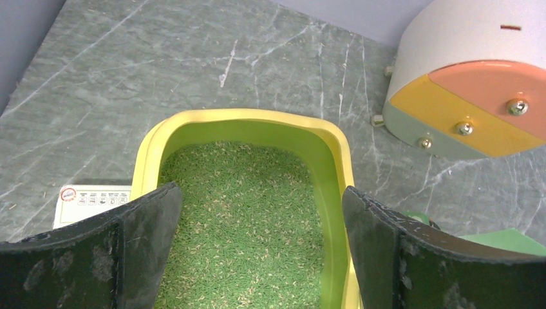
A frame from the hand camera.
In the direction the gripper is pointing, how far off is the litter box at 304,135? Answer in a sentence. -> Measured along the approach axis, the fingertips are short of the litter box at 304,135 by 18cm.
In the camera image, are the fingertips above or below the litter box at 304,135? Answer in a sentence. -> In the camera image, the fingertips are below the litter box at 304,135.
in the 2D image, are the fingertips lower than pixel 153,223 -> No.
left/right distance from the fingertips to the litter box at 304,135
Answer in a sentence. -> The left-right offset of the litter box at 304,135 with respect to the end effector is 5cm to the right.
